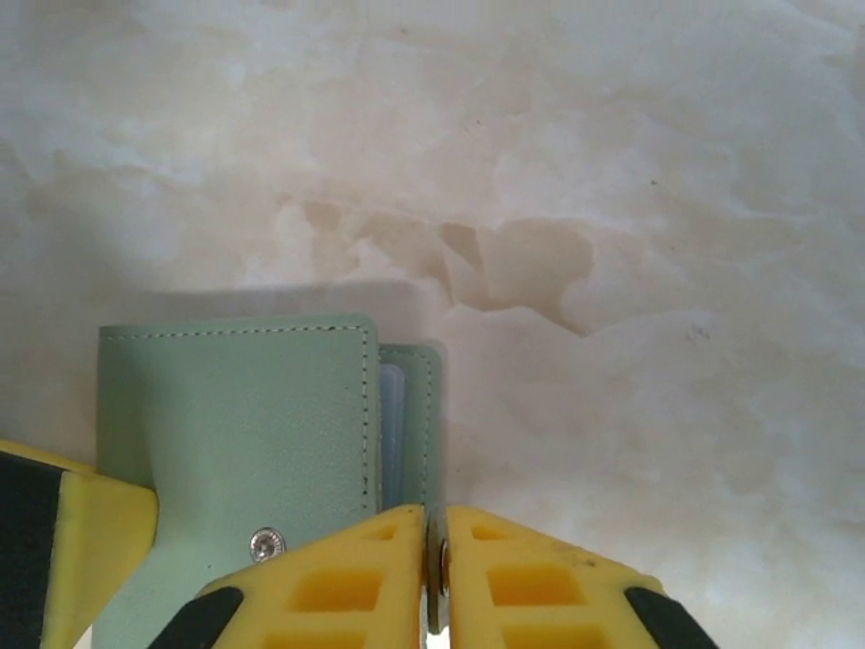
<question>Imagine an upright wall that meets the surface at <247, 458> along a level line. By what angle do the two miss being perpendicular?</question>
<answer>About 8°.</answer>
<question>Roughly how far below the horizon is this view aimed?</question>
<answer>About 87°.</answer>
